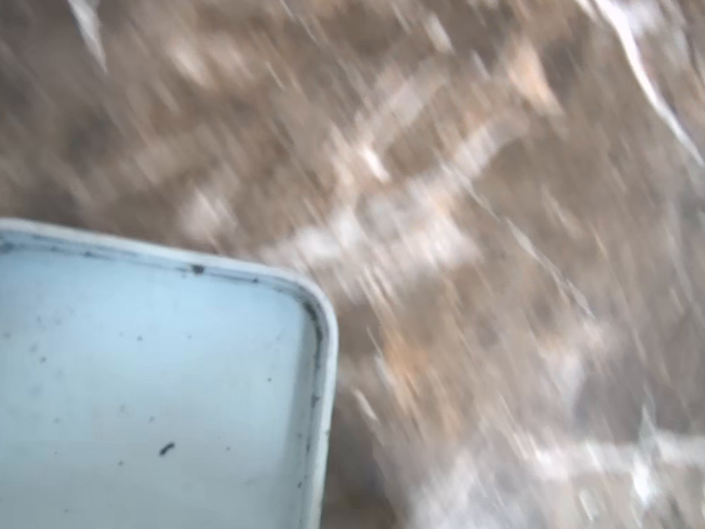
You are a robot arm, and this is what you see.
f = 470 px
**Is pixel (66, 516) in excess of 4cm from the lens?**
Yes.

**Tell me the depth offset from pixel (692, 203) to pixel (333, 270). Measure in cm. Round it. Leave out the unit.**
-3

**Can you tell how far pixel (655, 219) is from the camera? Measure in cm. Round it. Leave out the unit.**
14

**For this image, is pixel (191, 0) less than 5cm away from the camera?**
No.

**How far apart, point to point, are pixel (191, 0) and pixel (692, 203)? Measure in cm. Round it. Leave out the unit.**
15

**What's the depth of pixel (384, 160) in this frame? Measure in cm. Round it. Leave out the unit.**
12

